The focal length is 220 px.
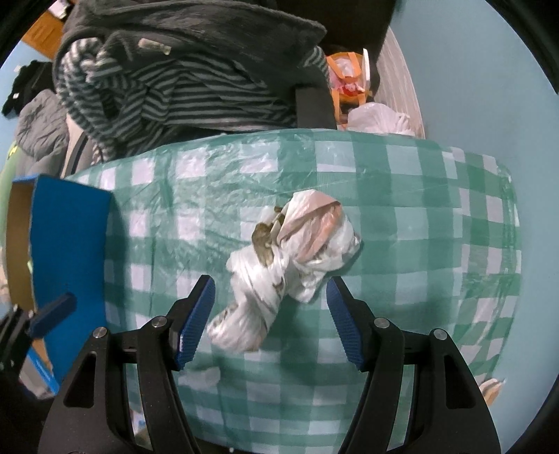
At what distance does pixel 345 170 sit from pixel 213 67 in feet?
0.93

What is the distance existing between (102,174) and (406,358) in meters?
0.35

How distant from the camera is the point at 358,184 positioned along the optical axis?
17.6 cm

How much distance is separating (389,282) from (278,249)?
106 mm

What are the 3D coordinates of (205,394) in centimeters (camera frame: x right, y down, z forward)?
(-7.5, 19.4, 18.4)

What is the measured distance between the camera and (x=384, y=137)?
0.17 metres

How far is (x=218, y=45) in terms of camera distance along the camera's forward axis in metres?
0.20

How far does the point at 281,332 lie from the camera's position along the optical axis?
7.00 inches

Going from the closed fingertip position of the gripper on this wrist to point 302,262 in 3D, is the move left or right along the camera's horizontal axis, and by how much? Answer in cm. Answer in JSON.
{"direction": "right", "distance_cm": 2.1}

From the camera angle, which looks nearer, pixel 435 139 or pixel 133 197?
pixel 133 197

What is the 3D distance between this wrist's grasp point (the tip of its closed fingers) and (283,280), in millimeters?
19

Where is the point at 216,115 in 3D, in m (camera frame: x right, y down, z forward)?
(-0.106, -0.215, 0.371)

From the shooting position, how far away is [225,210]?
19.2cm

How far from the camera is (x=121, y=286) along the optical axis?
0.21 metres

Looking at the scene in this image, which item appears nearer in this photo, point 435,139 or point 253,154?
point 253,154

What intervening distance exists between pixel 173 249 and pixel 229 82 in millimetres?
287

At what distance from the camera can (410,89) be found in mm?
462

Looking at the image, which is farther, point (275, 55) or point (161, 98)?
point (161, 98)

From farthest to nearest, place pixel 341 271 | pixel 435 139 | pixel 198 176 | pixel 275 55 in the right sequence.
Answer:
pixel 435 139 > pixel 275 55 > pixel 198 176 > pixel 341 271

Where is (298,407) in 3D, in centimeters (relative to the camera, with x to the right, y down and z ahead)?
(3.0, 19.5, 16.8)

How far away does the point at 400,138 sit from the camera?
0.17 m

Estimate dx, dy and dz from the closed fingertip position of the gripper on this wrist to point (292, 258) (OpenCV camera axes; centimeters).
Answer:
(1.4, -1.3, 2.0)

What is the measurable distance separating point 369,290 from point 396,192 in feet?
0.30

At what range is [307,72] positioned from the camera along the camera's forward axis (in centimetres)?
26.1

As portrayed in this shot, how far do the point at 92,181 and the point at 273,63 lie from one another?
1.003 feet

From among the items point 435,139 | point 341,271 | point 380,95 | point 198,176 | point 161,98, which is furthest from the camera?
point 380,95

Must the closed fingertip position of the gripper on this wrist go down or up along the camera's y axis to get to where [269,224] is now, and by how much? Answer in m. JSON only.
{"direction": "up", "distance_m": 0.038}
